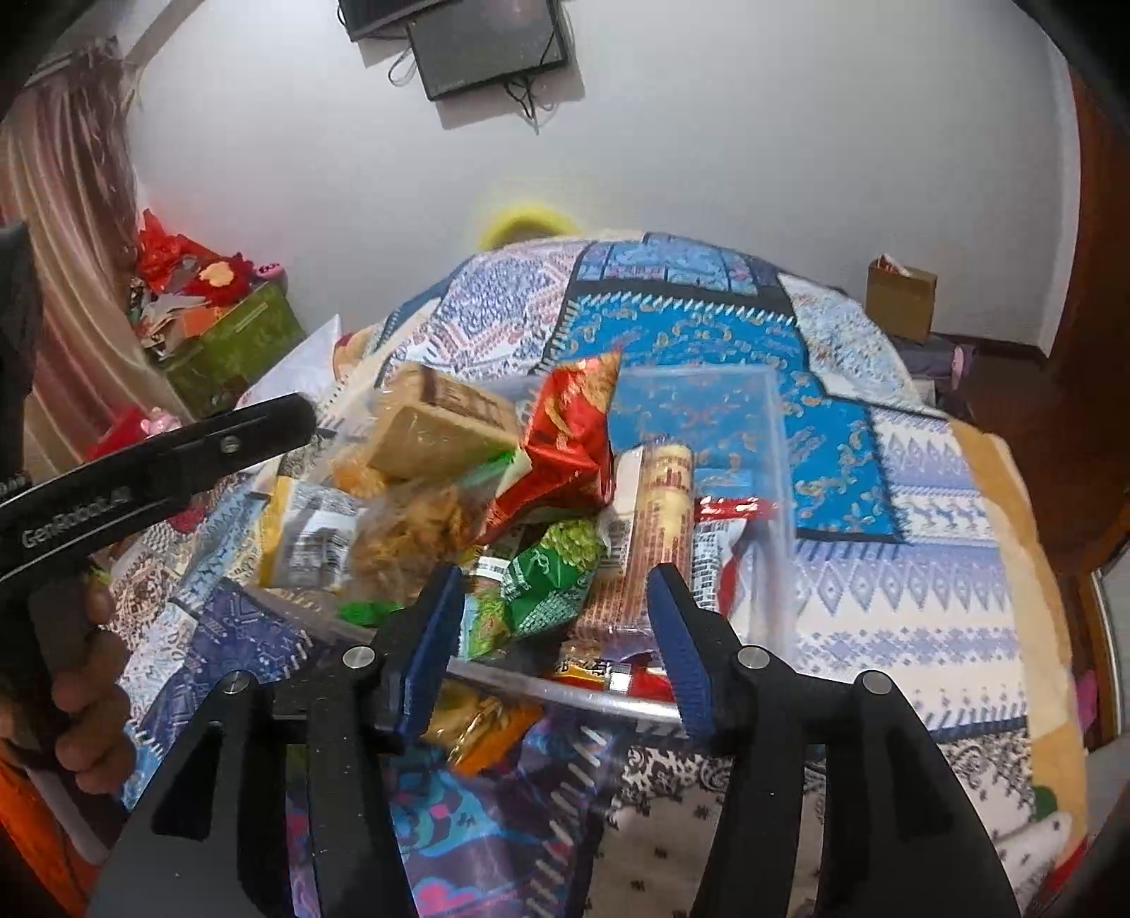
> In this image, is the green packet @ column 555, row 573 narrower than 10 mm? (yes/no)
No
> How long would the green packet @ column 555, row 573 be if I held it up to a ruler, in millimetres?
Somewhere around 51 mm.
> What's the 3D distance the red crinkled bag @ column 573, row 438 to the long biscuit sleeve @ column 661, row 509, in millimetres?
Roughly 49 mm in a straight line.
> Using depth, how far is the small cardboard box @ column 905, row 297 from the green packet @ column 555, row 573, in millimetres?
My estimate is 1189 mm.
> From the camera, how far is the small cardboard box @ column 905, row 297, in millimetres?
The depth is 779 mm.
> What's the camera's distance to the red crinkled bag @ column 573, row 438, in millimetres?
173 mm.
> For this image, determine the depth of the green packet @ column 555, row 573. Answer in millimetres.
Its depth is about 166 mm.
